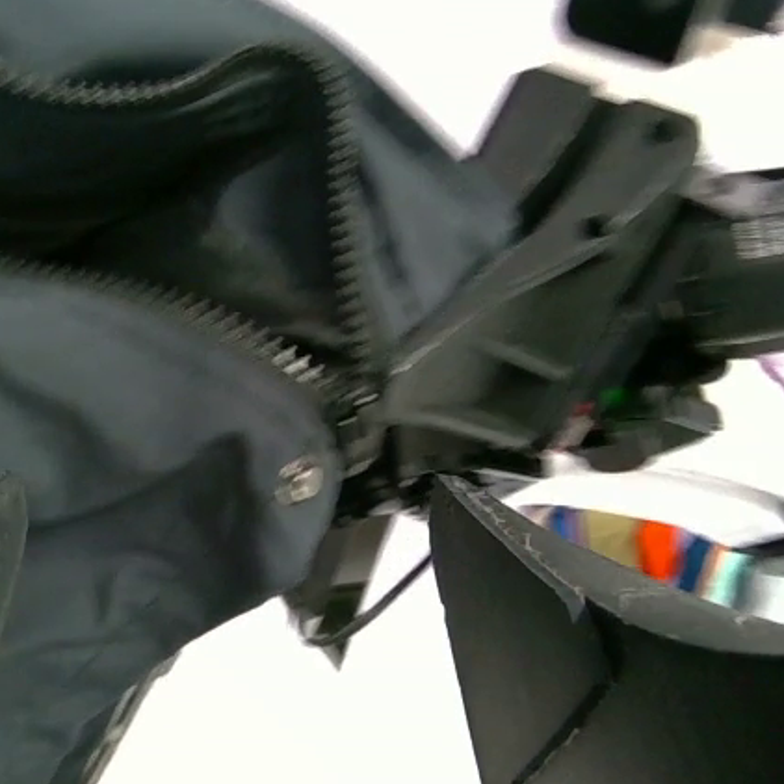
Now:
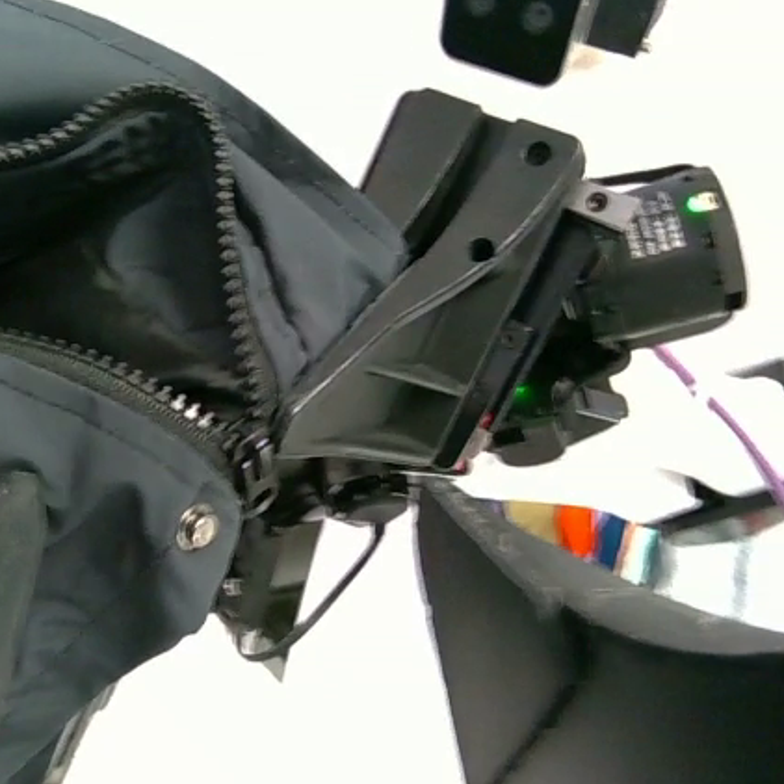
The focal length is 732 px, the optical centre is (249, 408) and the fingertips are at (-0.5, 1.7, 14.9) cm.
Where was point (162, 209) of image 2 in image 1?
[275, 168]
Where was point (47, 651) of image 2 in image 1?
[134, 602]
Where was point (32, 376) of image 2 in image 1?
[147, 322]
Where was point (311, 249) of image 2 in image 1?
[421, 216]
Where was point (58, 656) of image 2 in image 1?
[144, 608]
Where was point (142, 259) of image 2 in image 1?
[253, 217]
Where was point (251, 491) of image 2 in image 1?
[352, 449]
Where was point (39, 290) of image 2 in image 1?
[149, 248]
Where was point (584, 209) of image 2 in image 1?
[702, 194]
